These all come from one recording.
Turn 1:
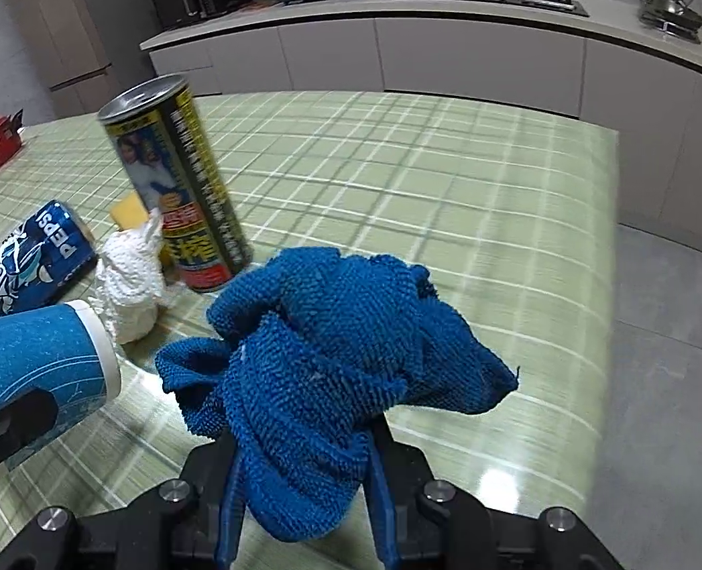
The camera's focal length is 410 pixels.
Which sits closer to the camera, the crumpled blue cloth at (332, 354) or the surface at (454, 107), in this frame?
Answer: The crumpled blue cloth at (332, 354)
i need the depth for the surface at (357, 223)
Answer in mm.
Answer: Around 280 millimeters
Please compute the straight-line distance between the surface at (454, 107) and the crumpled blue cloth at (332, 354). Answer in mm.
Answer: Around 378 millimeters
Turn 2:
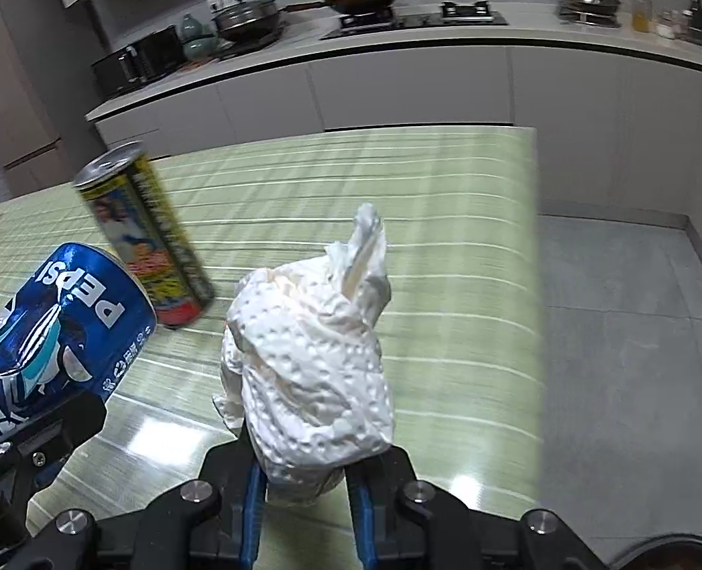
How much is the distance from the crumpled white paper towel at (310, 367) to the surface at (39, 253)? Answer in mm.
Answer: Around 574 millimeters
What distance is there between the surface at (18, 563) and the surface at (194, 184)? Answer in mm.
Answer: Around 478 millimeters
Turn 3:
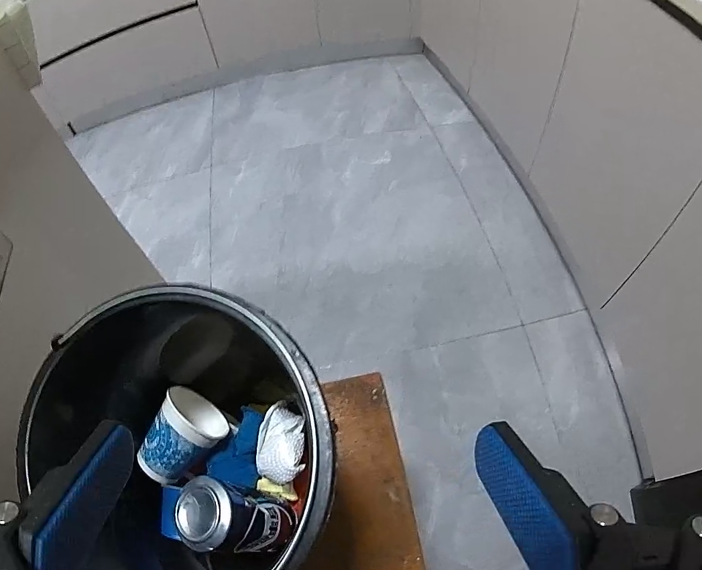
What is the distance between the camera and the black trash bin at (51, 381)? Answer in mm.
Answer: Around 258 millimeters
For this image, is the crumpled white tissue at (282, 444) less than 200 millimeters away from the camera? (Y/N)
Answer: N
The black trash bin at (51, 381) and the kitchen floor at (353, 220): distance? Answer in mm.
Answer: Around 978 millimeters
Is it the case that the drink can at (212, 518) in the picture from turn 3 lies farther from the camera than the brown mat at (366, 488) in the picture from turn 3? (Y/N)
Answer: N
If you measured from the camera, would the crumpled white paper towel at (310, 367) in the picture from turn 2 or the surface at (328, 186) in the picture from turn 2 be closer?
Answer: The crumpled white paper towel at (310, 367) in the picture from turn 2
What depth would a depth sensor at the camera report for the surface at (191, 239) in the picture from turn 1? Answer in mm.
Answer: Around 224 millimeters
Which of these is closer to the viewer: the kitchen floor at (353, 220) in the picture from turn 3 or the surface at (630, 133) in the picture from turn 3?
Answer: The surface at (630, 133) in the picture from turn 3
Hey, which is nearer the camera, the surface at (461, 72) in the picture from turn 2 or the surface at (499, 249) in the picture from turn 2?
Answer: The surface at (499, 249) in the picture from turn 2
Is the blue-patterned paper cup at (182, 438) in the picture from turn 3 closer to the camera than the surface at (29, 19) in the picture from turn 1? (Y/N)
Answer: Y
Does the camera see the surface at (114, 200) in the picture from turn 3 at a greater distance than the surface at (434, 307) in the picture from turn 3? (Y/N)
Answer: Y
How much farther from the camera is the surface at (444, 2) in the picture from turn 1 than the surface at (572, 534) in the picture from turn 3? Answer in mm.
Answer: 1100 millimeters
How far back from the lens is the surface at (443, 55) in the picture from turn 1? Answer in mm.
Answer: Around 1315 millimeters
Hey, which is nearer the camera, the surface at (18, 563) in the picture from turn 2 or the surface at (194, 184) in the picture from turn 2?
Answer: The surface at (18, 563) in the picture from turn 2
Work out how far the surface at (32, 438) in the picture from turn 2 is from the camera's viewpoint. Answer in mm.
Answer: Around 98 millimeters
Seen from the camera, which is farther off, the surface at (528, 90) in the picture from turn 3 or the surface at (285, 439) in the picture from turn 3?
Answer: The surface at (528, 90) in the picture from turn 3
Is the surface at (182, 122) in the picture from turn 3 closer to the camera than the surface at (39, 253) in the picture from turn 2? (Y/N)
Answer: N
